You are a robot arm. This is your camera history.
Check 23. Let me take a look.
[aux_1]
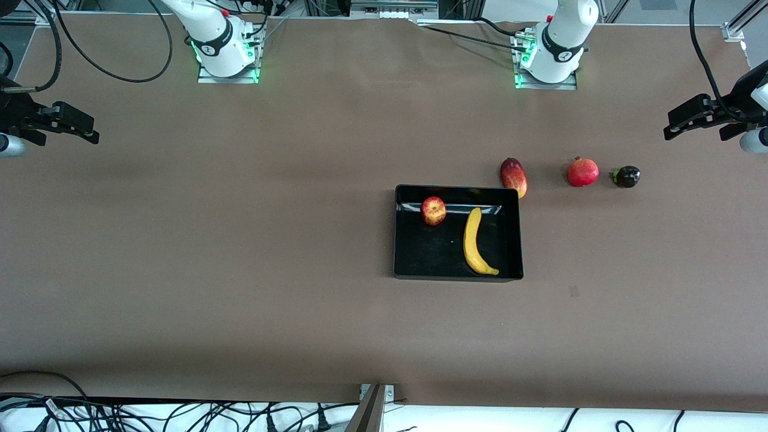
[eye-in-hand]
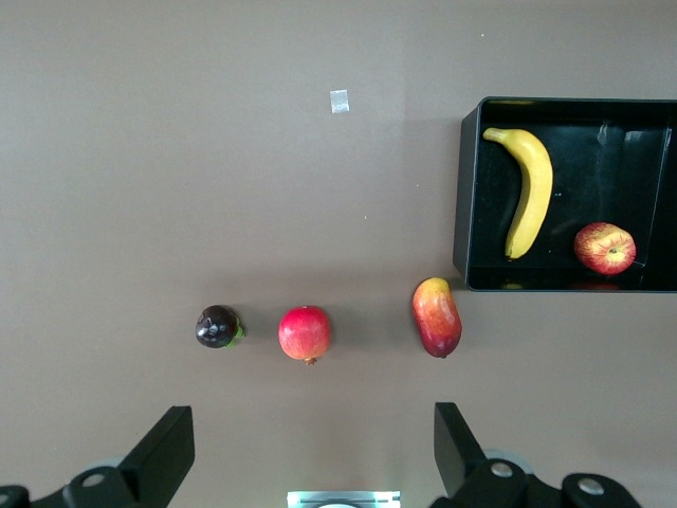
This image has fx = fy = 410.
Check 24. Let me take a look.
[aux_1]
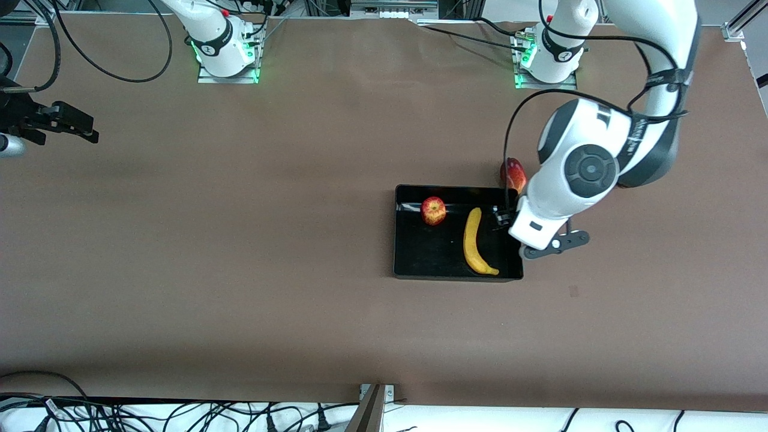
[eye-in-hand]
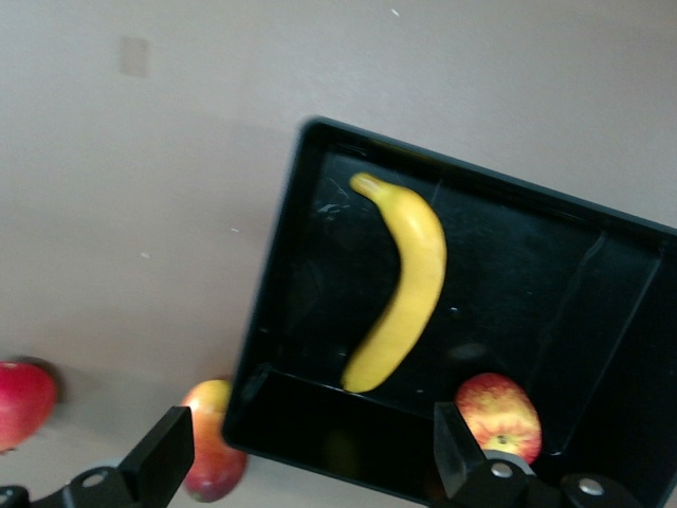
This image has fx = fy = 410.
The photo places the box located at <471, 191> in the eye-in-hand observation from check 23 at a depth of 524mm.
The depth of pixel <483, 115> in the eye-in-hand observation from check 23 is 572mm.
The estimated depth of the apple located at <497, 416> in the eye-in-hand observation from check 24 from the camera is 321mm.
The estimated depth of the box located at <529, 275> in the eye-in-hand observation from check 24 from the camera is 358mm.
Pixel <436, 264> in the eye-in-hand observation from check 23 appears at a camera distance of 625mm.
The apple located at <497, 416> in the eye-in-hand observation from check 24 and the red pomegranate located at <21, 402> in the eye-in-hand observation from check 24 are 410mm apart.
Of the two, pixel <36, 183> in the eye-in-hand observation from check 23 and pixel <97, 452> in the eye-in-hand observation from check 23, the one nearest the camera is pixel <36, 183> in the eye-in-hand observation from check 23.
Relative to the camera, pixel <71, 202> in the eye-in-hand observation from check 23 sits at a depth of 602mm.
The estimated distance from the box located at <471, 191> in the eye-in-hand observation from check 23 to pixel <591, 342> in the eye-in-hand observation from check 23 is 348mm.
